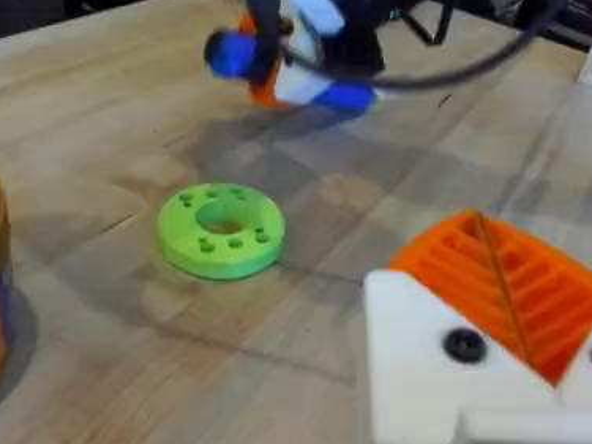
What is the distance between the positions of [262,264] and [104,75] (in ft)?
1.070

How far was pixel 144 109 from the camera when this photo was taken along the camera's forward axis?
56.0 centimetres

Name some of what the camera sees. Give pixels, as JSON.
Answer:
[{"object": "screwdriver", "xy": [346, 95]}]

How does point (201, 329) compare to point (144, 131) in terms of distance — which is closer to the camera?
point (201, 329)

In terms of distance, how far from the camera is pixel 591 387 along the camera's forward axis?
0.340ft

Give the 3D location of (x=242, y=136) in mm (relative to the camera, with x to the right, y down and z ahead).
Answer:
(-50, -80, 542)

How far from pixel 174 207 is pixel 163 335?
103mm

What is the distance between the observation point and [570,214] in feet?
1.653

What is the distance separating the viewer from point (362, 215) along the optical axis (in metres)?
0.467

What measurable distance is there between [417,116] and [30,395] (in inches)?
17.93

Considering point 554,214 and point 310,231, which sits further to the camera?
point 554,214

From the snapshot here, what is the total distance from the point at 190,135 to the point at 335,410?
0.995 feet

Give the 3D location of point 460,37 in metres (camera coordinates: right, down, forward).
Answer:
(0.242, -0.272, 0.827)

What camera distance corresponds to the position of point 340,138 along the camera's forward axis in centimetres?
56.0

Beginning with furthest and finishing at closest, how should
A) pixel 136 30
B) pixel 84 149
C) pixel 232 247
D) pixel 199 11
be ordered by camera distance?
1. pixel 199 11
2. pixel 136 30
3. pixel 84 149
4. pixel 232 247

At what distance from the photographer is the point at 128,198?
1.483ft

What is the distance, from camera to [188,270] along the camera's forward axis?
0.393 m

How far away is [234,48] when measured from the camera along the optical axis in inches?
17.29
